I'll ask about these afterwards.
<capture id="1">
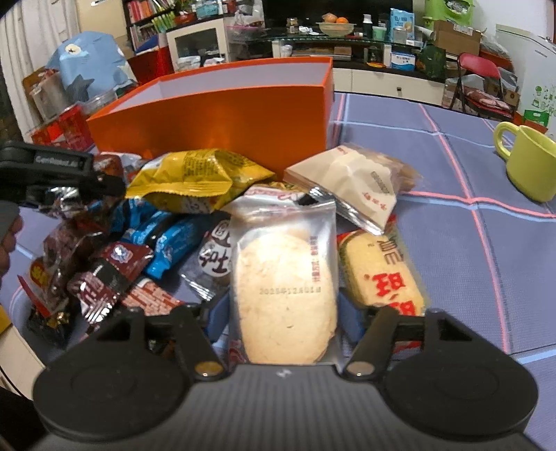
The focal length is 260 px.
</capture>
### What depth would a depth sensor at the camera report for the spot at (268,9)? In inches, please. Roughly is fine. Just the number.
50

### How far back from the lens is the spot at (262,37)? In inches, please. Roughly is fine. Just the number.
52

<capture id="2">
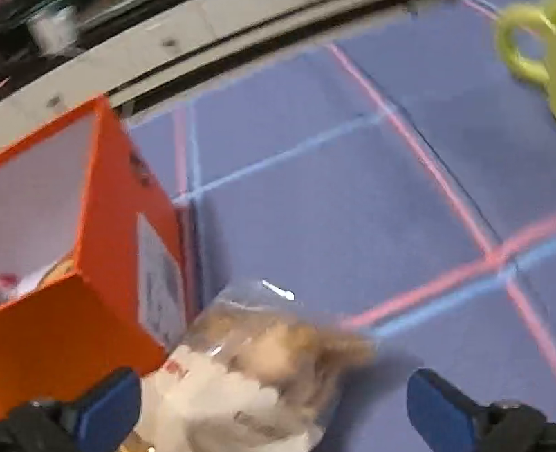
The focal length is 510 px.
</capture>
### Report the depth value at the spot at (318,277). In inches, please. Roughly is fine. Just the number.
11

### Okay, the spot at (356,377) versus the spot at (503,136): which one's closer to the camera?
spot at (356,377)

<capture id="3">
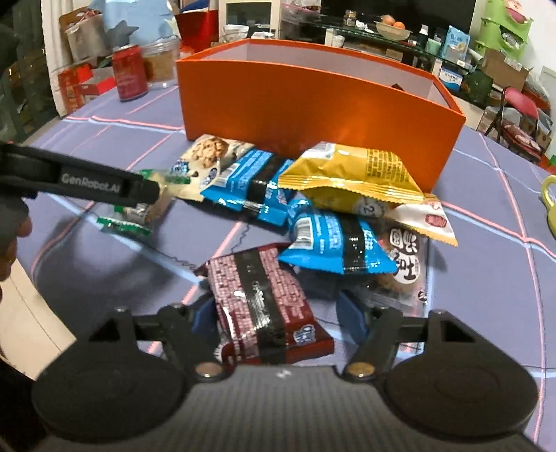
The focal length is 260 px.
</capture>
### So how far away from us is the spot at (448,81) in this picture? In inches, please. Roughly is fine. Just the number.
43

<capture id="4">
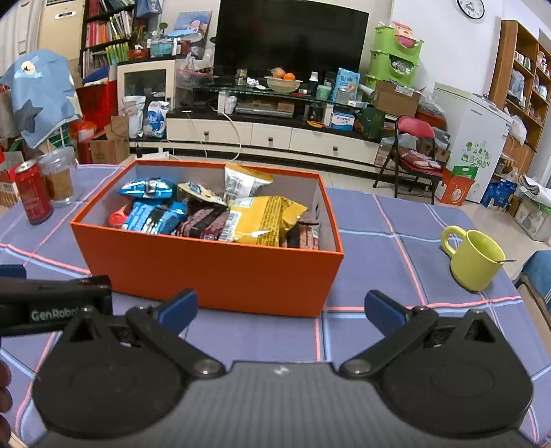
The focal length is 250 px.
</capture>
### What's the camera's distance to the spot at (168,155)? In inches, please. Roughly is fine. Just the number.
58

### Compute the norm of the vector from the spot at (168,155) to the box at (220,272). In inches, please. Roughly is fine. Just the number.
59

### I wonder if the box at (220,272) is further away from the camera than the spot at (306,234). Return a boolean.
False

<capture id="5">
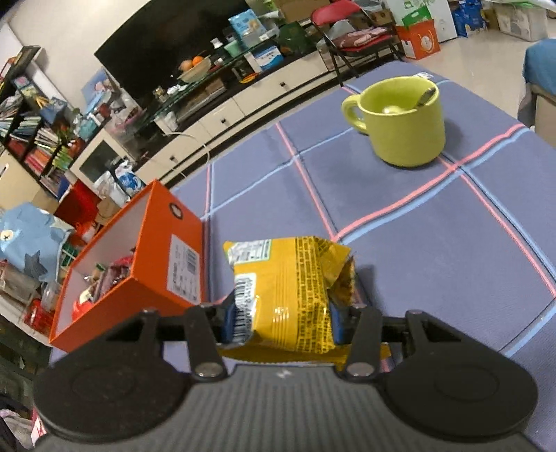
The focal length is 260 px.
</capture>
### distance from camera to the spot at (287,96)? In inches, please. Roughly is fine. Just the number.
53

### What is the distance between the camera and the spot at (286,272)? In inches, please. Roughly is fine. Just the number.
5

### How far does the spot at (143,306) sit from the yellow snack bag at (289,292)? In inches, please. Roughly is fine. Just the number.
7

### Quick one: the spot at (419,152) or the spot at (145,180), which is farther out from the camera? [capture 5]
spot at (145,180)

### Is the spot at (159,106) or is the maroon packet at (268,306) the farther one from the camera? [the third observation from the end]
spot at (159,106)

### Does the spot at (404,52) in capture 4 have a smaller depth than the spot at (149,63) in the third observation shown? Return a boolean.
False

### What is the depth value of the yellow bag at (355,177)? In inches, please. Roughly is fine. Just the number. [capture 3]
6

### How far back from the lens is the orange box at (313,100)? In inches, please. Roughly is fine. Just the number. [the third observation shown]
8

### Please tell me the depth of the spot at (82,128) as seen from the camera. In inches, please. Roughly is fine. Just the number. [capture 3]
13

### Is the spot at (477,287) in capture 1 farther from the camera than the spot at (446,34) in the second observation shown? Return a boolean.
False

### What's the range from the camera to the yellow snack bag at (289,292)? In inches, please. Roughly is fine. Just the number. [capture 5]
5

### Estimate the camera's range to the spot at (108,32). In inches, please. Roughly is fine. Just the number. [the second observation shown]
55

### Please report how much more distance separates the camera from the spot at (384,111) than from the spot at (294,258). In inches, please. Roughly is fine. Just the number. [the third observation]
2

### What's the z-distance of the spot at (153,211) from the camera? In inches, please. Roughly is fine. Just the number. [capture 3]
7

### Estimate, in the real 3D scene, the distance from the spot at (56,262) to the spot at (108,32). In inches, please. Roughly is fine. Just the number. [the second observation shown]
49

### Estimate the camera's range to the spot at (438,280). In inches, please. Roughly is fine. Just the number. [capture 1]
6

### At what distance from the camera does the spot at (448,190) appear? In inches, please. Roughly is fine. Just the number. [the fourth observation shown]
59

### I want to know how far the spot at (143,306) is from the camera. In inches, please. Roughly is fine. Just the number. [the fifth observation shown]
9

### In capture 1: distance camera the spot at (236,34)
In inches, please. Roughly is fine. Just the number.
52

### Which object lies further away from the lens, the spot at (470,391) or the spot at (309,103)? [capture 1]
spot at (309,103)

